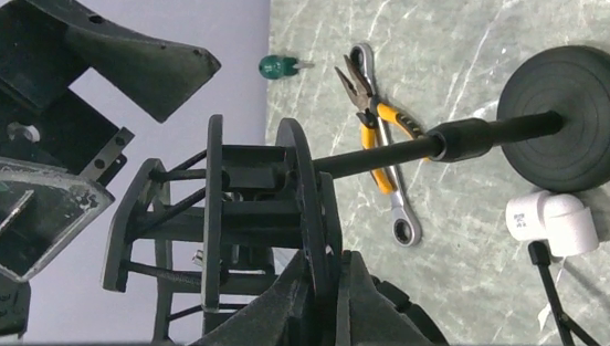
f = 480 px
**Question:** Estimate how far from the lens the spot at x=559, y=82 is. I need it in millimeters. Return JSON.
**Answer:** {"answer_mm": 337}

**Question:** Is the spot at x=311, y=66 nearer the camera than the spot at x=445, y=102 is? Return JSON.
**Answer:** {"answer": false}

**Question:** Depth order question: does the spot at x=148, y=226 come after the spot at x=605, y=116 going away from the camera? Return JSON.
**Answer:** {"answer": false}

**Question:** Guess how far the spot at x=419, y=39 is from the lens. I need it in millimeters. Return JSON.
**Answer:** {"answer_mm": 470}

**Question:** Tell me how far into the scene the spot at x=537, y=274 sits, measured from the camera. I need it in millimeters. Return JSON.
**Answer:** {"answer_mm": 391}

